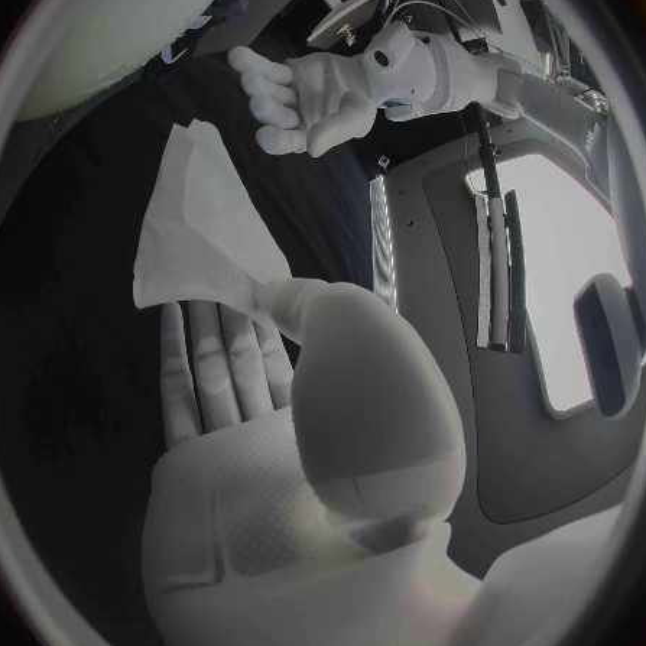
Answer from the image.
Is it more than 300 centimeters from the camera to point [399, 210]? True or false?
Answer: false
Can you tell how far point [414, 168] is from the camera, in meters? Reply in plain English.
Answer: The distance between the lens and point [414, 168] is 2.027 meters.
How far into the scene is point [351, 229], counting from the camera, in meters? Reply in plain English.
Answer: Along the camera's viewing axis, point [351, 229] is 1.529 meters out.
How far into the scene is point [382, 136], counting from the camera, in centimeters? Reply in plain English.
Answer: From where the picture was taken, point [382, 136] is about 202.4 centimeters away.
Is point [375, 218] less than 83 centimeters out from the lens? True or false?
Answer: false
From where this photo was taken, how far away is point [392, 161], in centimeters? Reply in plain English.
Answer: Point [392, 161] has a depth from the camera of 222.3 centimeters.
